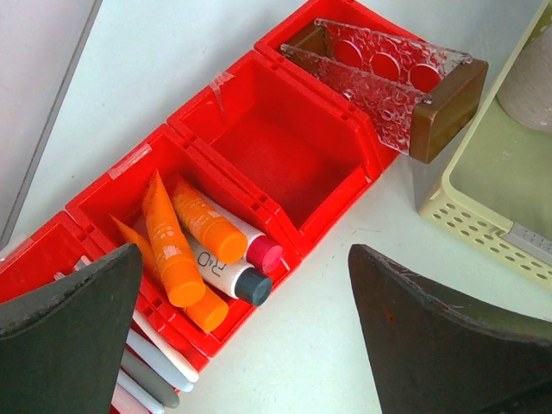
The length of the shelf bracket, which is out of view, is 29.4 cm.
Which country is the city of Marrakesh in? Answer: Morocco
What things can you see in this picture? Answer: There are red bins, orange and white tubes, some pens or markers, a holder with clear sides and brown ends, a pale yellow-green basket with a greyish object in it, and two dark gripper fingers.
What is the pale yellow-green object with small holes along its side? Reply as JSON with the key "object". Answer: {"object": "plastic basket"}
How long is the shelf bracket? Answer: 29.4 cm
Give the 3D distance separating the red bin at pixel (276, 147) and the white tube at pixel (224, 269). No need to be exact. Answer: Roughly 0.18 meters
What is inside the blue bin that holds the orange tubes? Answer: The bin holding the orange tubes is red, not blue, and it also has white tubes with dark and pink caps in it.
